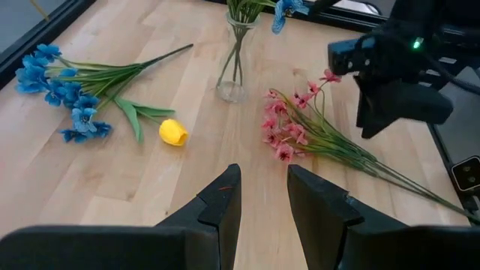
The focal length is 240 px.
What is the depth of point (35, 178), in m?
0.303
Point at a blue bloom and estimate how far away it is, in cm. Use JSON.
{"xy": [82, 115], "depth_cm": 31.9}
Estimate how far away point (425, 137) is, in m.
0.441
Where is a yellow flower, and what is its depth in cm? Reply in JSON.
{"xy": [172, 132], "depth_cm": 33.5}
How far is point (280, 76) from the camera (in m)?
0.483
